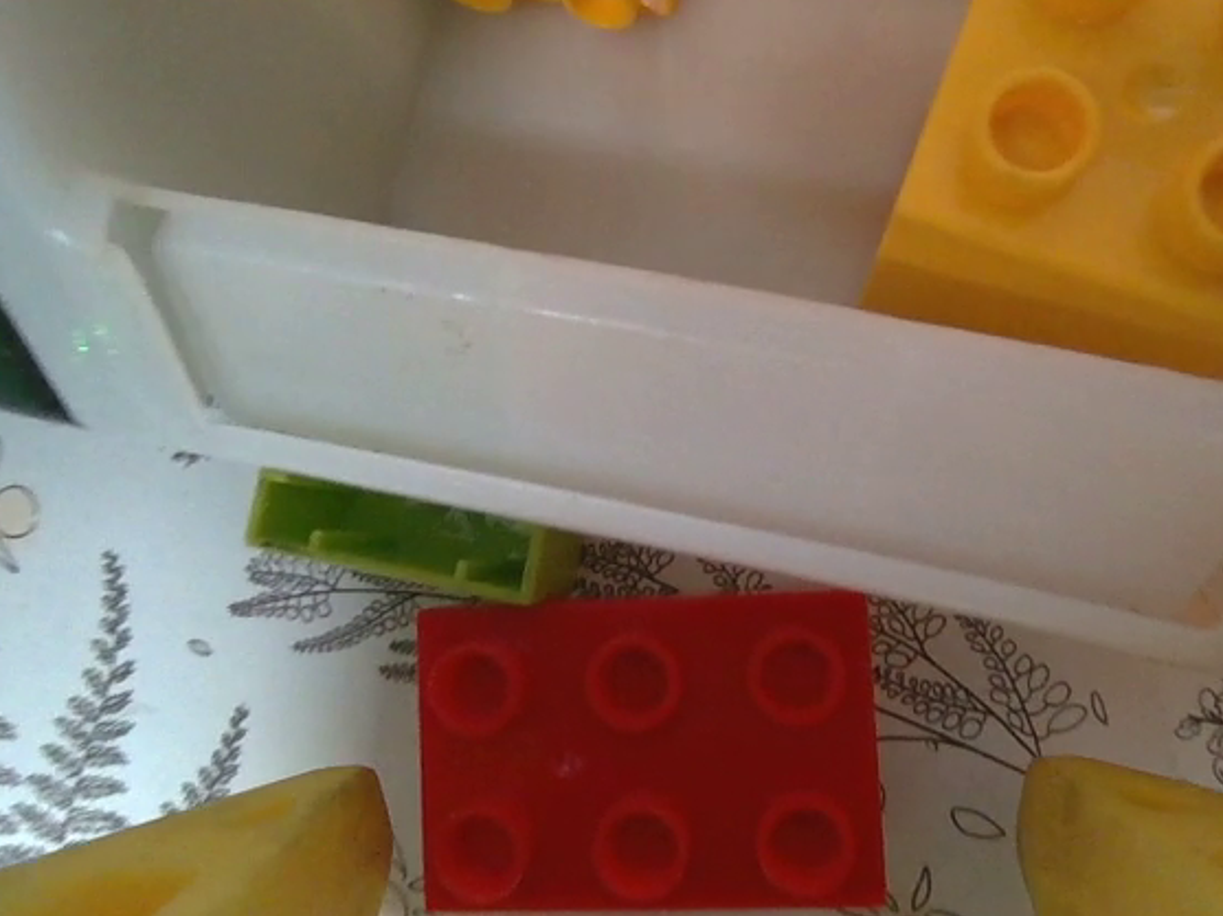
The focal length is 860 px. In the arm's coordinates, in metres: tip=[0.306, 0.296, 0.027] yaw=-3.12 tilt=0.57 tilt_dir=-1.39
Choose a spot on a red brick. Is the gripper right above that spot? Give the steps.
Red brick: at (648, 752)
Where the gripper would land: (704, 802)
Gap right in the picture ≈ -0.004 m
Gap up in the picture ≈ 0.006 m
Picture right, in the arm's axes = (cos(yaw), sin(yaw)) = (cos(-3.12), sin(-3.12)) = (-1.000, -0.022)
Picture up, in the arm's axes = (-sin(yaw), cos(yaw)) = (0.022, -1.000)
Move = gap right × picture right + gap up × picture up = -0.004 × (-1.000, -0.022) + 0.006 × (0.022, -1.000) = (0.004, -0.006) m
Target = tip + move = (0.306, 0.296) + (0.004, -0.006) = (0.310, 0.290) m
Distance to move = √(0.004² + (-0.006)²) = 0.007 m
Lined up (within 0.02 m)? 0.007 < 0.02, so yes
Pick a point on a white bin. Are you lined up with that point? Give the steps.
White bin: at (710, 444)
Where the gripper would land: (704, 802)
Gap right in the picture ≈ 0.005 m
Gap up in the picture ≈ 0.035 m
Picture right, in the arm's axes = (cos(yaw), sin(yaw)) = (cos(-3.12), sin(-3.12)) = (-1.000, -0.022)
Picture up, in the arm's axes = (-sin(yaw), cos(yaw)) = (0.022, -1.000)
Move = gap right × picture right + gap up × picture up = 0.005 × (-1.000, -0.022) + 0.035 × (0.022, -1.000) = (-0.004, -0.035) m
Target = tip + move = (0.306, 0.296) + (-0.004, -0.035) = (0.302, 0.261) m
Distance to move = √((-0.004)² + (-0.035)²) = 0.035 m
Lined up (within 0.02 m)? 0.035 ≥ 0.02, so no
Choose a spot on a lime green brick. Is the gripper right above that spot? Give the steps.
Lime green brick: at (402, 539)
Where the gripper would land: (704, 802)
Gap right in the picture ≈ -0.029 m
Gap up in the picture ≈ 0.029 m
Picture right, in the arm's axes = (cos(yaw), sin(yaw)) = (cos(-3.12), sin(-3.12)) = (-1.000, -0.022)
Picture up, in the arm's axes = (-sin(yaw), cos(yaw)) = (0.022, -1.000)
Move = gap right × picture right + gap up × picture up = -0.029 × (-1.000, -0.022) + 0.029 × (0.022, -1.000) = (0.030, -0.028) m
Target = tip + move = (0.306, 0.296) + (0.030, -0.028) = (0.336, 0.268) m
Distance to move = √(0.030² + (-0.028)²) = 0.041 m
Lined up (within 0.02 m)? 0.041 ≥ 0.02, so no
